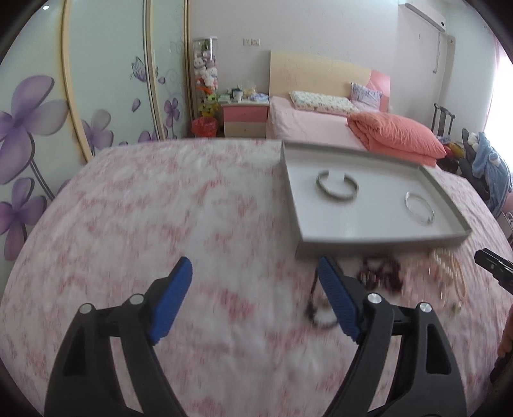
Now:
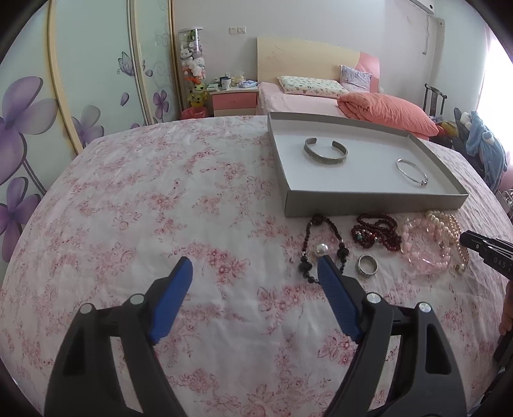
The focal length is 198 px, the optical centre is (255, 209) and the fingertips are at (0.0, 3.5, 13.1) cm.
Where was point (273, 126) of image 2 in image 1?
[287, 157]
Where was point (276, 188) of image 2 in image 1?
[287, 228]
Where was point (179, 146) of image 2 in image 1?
[190, 170]
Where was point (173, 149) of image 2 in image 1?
[184, 174]
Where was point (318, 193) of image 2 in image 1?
[329, 241]
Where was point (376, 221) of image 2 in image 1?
[380, 263]
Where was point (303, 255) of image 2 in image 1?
[309, 299]
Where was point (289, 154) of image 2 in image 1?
[301, 190]
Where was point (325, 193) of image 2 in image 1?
[336, 241]
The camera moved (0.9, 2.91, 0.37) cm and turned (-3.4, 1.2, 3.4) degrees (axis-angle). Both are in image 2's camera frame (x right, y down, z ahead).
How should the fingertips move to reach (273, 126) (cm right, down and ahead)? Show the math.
In image 1: (287, 157)
Lens distortion: too large to triangulate
Depth by eye: about 31.5 cm
Right of the camera: about 3.1 cm
Down from the camera: about -14.1 cm
Offset = (right, down, depth) - fingertips = (3.1, -14.1, 31.5) - (0.0, 3.5, 13.1) = (3.1, -17.6, 18.4) cm
Would closing now pinch that exact spot? no
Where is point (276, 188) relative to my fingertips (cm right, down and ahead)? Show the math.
In image 1: (287, 228)
Lens distortion: small
Without the rotation = (287, 228) rotated by (3.4, -1.2, -3.4) degrees = (283, 214)
Shift in y = 214 - 188 = 26 px
Pixels from centre = 214 - 209 = 5 px
Depth = (focal length * move down - pixels from centre * move ahead) / shift = (198 * 2.91 - 5 * 0.37) / 26 = (576.18 - 1.85) / 26 = 574.33 / 26 = 22.1 cm
Right of the camera = (x - centre x) * depth / focal length = (276 - 255) * 22.1 / 198 = 2.3 cm
Down from the camera = (y - centre y) * depth / focal length = (188 - 209) * 22.1 / 198 = -2.3 cm
Offset = (right, down, depth) - fingertips = (2.3, -2.3, 22.1) - (0.0, 3.5, 13.1) = (2.3, -5.8, 9.0) cm
Would closing now pinch that exact spot? no
